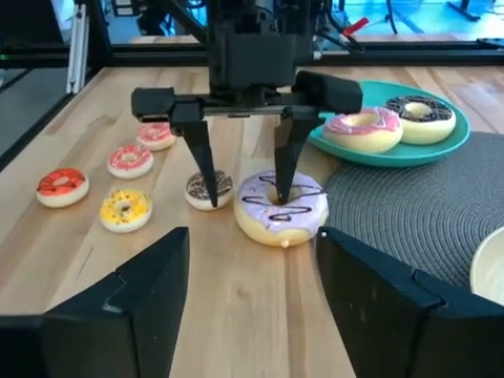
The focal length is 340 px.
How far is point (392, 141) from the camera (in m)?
0.348
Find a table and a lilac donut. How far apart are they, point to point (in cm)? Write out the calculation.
Table: pixel (208, 294), depth ≈ 25.9 cm
Lilac donut: pixel (281, 210), depth ≈ 28.5 cm
Offset in the image plane ≈ 8.6 cm
Depth offset = 28.5 - 25.9 = 2.6 cm
Straight-line distance = √(offset in the image plane² + depth offset²) = √(8.6² + 2.6²) = 9.0 cm
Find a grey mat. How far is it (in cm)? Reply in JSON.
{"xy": [419, 210], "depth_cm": 31.8}
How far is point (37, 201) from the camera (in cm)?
34.9
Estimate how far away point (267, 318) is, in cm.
24.3
